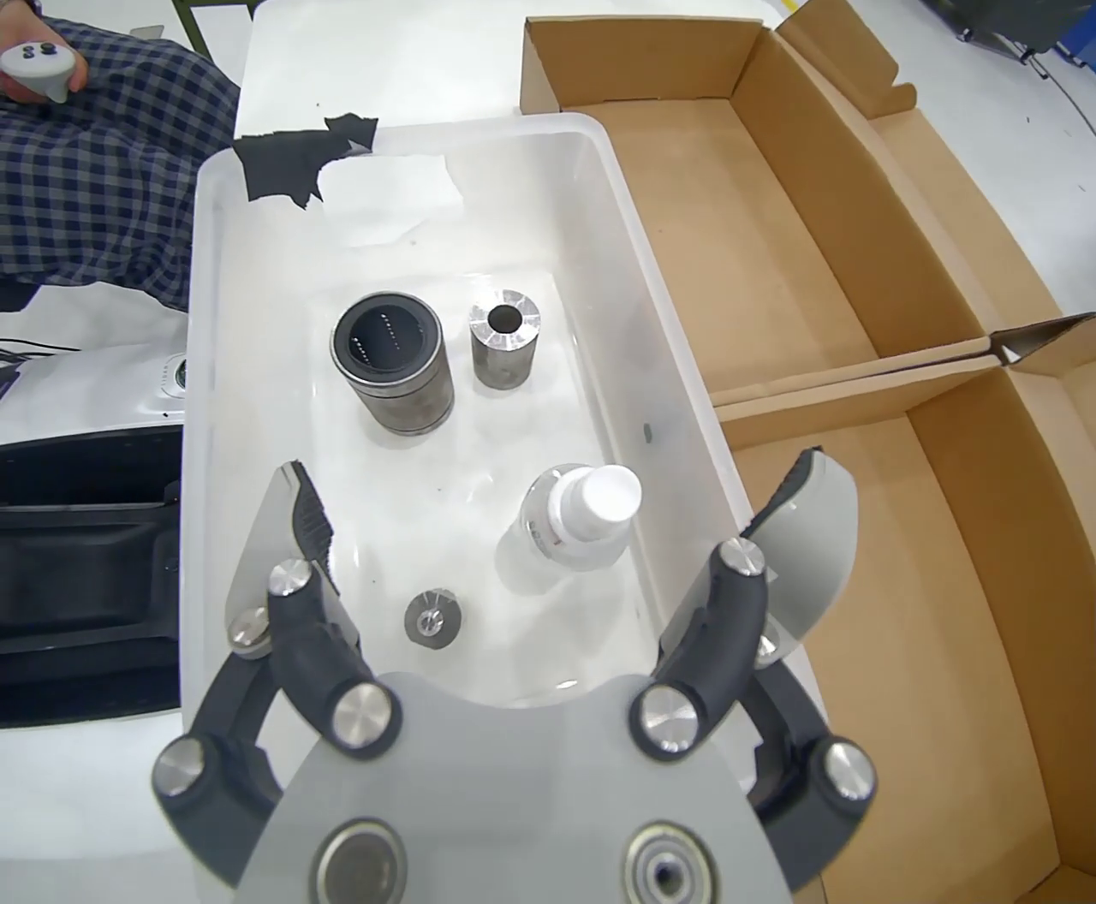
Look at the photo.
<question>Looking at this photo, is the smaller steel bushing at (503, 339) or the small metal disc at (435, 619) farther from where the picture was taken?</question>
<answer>smaller steel bushing</answer>
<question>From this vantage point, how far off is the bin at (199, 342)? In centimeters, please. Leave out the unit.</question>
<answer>15.1</answer>
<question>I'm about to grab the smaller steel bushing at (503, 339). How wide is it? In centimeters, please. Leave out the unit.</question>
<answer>3.5</answer>
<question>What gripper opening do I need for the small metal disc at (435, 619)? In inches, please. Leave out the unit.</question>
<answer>1.0</answer>
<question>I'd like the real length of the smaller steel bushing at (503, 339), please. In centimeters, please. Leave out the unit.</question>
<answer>5.9</answer>
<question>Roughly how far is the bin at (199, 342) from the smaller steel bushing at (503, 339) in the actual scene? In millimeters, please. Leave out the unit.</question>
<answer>127</answer>
